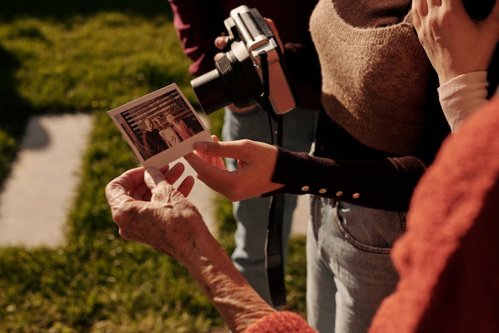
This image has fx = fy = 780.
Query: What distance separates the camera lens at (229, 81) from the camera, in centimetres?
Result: 106.4cm
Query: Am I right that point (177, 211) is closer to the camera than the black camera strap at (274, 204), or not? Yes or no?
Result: Yes
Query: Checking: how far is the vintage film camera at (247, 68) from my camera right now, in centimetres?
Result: 104.2cm
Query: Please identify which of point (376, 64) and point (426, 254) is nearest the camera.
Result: Point (426, 254)
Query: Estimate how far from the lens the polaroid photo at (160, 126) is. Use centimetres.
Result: 104.3cm
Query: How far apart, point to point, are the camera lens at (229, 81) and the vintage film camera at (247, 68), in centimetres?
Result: 3.7cm
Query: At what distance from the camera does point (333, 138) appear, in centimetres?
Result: 105.8cm
